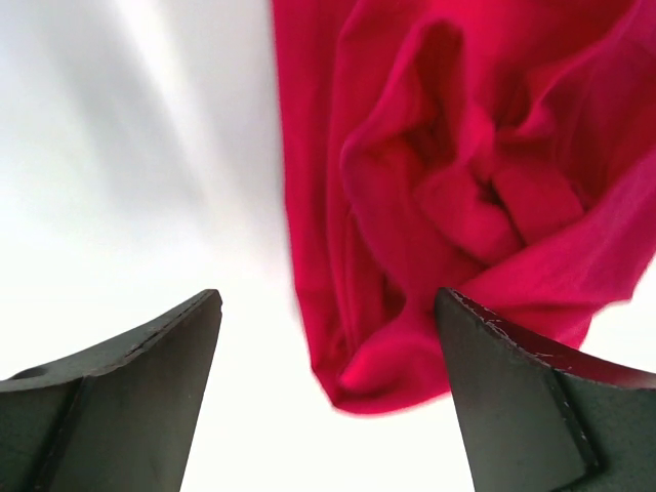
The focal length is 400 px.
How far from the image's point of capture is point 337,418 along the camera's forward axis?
253 millimetres

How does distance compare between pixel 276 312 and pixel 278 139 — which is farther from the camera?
pixel 276 312

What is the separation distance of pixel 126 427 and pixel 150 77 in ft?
0.46

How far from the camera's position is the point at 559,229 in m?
0.15

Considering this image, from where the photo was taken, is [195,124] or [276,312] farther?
[276,312]

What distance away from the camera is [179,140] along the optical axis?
0.18 meters

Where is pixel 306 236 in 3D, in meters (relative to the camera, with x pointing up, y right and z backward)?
(0.006, -0.012, -0.192)

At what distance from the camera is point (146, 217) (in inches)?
7.27

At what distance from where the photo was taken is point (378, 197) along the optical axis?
0.15 meters

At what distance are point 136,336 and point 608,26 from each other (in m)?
0.20

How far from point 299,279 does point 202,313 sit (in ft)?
0.26

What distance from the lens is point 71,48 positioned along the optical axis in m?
0.16

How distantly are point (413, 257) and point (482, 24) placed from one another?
95 millimetres

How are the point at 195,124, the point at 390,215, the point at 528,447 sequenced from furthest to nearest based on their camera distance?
the point at 195,124 → the point at 390,215 → the point at 528,447

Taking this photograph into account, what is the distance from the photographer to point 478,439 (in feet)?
0.35

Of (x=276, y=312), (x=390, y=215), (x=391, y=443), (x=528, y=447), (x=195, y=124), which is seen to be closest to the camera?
(x=528, y=447)

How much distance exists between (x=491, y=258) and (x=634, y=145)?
81 millimetres

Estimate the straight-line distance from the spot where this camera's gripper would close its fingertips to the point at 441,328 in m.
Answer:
0.04

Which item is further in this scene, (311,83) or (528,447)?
(311,83)

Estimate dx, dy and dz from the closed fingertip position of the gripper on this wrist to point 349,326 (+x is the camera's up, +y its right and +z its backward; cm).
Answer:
(-1.8, 1.0, -3.5)

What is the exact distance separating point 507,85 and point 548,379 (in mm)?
139

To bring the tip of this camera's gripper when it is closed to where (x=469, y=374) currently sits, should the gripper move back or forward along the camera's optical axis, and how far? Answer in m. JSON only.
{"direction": "back", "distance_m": 0.036}

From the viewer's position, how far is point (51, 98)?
163 millimetres

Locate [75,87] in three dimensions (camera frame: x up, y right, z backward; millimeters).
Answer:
(66, -105, -163)

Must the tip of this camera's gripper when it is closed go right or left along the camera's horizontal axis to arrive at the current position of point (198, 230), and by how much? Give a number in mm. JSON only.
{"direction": "left", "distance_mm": 61}

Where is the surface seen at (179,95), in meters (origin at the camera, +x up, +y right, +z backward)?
(0.066, -0.065, -0.170)

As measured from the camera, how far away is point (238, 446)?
0.815 ft
